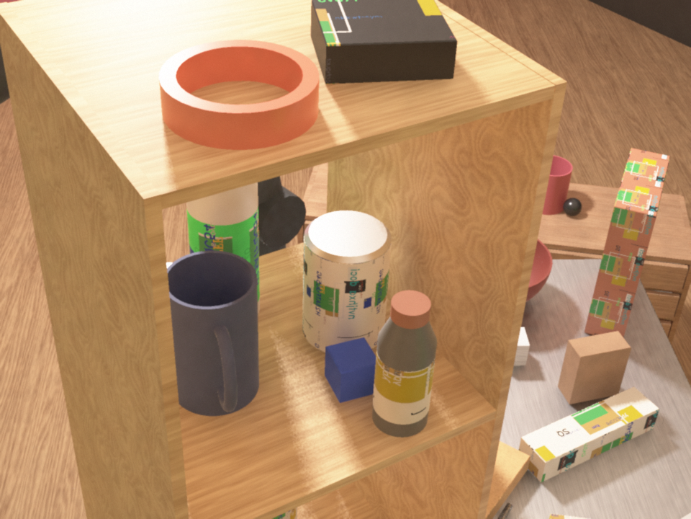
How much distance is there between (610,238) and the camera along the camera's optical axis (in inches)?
51.34

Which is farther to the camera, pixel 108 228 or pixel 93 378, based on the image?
pixel 93 378

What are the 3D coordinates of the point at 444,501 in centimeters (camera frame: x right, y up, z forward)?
(9.6, -23.3, 97.5)

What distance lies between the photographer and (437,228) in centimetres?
84.1

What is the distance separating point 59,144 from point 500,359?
0.380 meters

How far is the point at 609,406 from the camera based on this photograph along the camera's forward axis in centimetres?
124.1

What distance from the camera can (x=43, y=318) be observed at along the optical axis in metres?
2.598

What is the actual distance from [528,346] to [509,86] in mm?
717

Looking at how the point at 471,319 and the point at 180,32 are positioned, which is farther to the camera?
the point at 471,319

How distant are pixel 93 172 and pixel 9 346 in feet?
6.660

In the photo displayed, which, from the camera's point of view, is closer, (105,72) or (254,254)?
(105,72)

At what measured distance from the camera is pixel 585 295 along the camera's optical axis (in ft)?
4.819

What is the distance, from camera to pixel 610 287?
134.7cm

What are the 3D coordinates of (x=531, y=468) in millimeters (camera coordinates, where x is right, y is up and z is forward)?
(220, -247, 1194)

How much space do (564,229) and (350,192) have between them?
4.623 feet

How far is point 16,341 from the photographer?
8.283ft

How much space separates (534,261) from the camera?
4.814 ft

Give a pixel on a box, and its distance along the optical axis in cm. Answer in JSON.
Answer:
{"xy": [594, 367], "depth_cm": 125.9}
